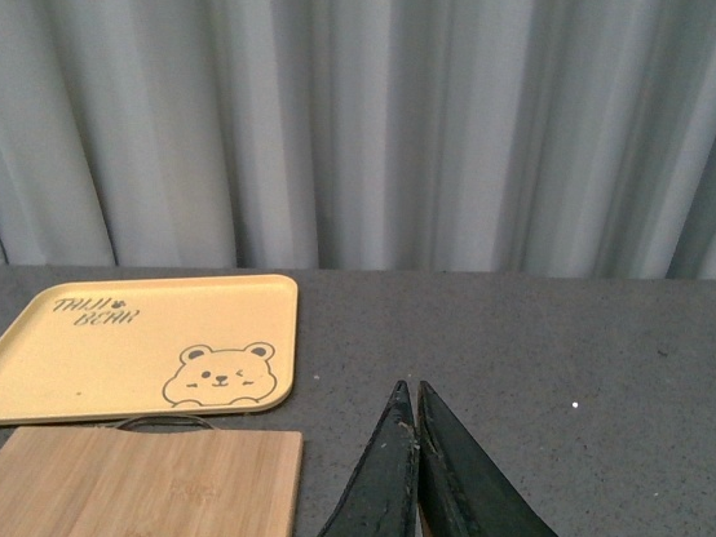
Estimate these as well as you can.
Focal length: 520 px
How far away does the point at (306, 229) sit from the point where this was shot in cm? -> 68.3 centimeters
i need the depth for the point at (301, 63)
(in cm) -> 58.8 centimeters
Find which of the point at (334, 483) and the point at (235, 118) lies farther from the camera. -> the point at (235, 118)
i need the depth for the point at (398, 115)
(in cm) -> 60.8 centimeters
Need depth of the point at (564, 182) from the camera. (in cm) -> 65.4 centimeters
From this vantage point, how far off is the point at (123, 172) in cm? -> 63.2 centimeters
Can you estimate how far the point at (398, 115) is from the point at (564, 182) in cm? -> 23.0 centimeters
